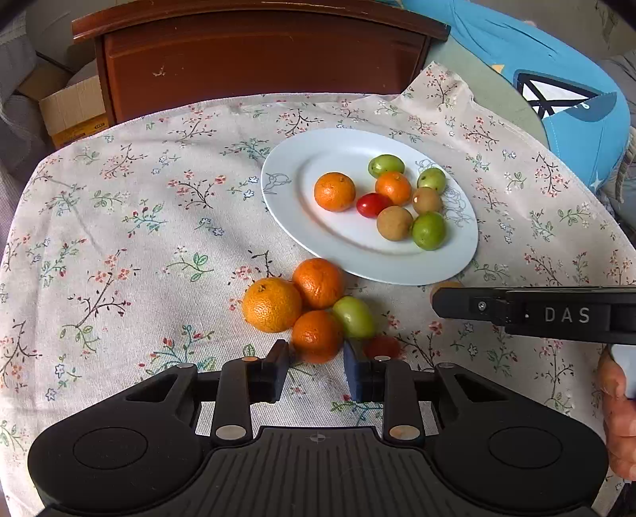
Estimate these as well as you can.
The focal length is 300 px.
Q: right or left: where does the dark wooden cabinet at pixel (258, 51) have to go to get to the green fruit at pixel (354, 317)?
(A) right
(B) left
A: A
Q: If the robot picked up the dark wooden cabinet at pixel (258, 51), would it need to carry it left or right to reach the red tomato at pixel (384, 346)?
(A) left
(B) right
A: B
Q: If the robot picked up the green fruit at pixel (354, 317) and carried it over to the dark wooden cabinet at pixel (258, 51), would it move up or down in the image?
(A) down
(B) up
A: B
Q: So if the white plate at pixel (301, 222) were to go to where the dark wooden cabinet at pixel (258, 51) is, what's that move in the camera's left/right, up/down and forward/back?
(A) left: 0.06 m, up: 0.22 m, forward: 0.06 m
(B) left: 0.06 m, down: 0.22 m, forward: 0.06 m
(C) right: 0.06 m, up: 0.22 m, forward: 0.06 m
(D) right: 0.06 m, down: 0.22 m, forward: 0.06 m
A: A
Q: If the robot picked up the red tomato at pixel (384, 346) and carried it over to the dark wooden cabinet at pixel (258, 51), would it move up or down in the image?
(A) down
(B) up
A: B
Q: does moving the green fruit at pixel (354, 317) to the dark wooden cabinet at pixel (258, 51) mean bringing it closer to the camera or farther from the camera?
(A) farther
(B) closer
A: A
